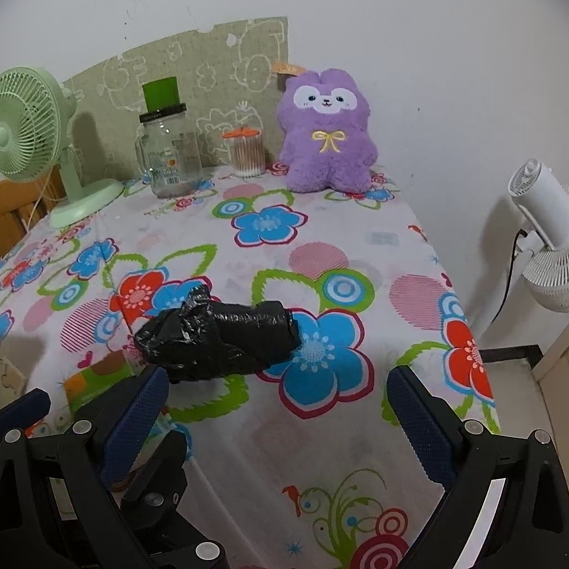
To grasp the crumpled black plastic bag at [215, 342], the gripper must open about 50 millimetres.
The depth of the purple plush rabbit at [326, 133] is 324 millimetres.
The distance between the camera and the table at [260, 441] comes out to 138 millimetres.
